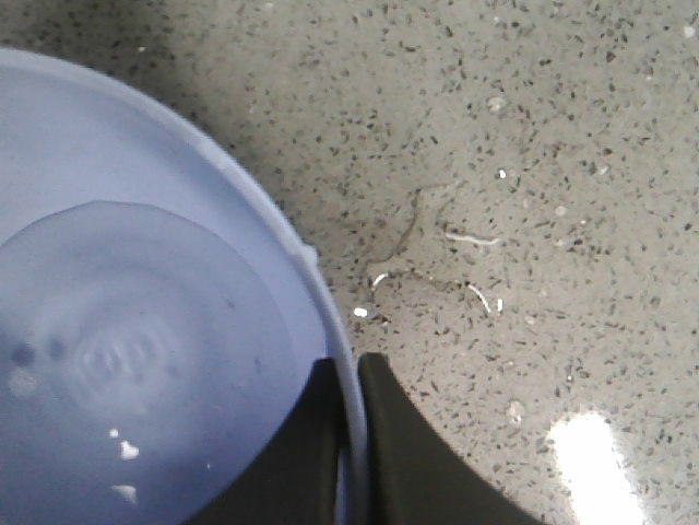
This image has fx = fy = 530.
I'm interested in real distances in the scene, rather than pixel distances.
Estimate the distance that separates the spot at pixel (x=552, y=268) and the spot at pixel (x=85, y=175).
approx. 13.6 cm
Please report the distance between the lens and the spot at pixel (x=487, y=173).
approx. 16.9 cm
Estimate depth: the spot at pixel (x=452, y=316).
approx. 16.9 cm
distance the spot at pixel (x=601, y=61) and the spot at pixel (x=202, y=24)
approx. 12.6 cm
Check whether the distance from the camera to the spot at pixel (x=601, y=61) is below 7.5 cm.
no
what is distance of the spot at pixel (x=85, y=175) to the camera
approx. 13.4 cm
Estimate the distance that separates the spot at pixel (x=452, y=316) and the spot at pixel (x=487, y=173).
approx. 4.6 cm
